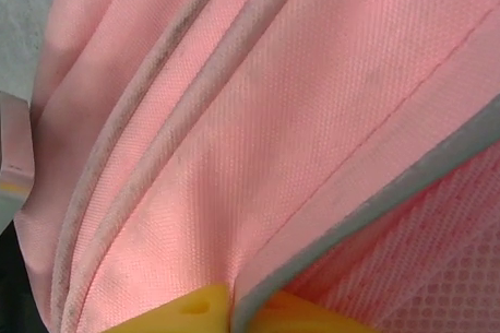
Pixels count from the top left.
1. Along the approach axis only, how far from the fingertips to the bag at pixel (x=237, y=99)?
0.7 in
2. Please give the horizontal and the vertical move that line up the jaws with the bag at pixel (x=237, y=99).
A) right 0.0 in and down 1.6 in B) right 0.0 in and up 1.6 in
B)
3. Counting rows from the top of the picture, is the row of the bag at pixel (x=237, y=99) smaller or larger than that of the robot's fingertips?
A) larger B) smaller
B)
